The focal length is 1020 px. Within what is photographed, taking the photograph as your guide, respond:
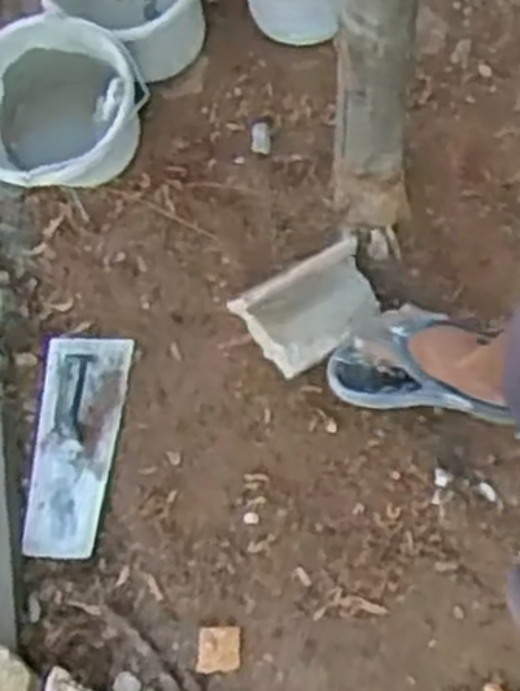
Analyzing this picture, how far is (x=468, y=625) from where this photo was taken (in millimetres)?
1283

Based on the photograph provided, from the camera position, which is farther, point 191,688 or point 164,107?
point 164,107

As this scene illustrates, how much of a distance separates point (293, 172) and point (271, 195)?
0.168 feet

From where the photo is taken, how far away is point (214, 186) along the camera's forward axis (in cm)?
150.8

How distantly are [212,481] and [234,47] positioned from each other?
0.687 metres

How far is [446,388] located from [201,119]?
0.596m

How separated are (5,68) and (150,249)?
342 mm

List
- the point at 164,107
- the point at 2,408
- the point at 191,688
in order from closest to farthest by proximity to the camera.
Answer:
1. the point at 191,688
2. the point at 2,408
3. the point at 164,107

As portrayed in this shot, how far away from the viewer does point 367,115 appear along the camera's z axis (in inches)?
47.52

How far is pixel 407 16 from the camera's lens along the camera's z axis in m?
1.014

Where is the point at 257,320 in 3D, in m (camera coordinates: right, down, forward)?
(-0.003, -0.034, 1.363)

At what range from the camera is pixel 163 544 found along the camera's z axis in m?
1.356

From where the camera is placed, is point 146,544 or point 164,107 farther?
point 164,107

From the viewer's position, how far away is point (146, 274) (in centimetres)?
150.5

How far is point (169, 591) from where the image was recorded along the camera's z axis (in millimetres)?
1332

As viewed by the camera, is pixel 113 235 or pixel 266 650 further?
pixel 113 235

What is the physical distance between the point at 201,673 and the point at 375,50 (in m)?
0.767

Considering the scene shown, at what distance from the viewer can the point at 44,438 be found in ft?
4.671

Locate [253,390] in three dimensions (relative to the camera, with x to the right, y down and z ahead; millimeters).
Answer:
(-9, 60, 1403)

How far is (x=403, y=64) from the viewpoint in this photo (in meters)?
1.100

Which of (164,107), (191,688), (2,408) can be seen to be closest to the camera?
(191,688)

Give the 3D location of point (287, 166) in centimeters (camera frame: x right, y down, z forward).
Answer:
(4.0, -27.1, 152.2)

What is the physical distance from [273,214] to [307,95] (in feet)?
0.697
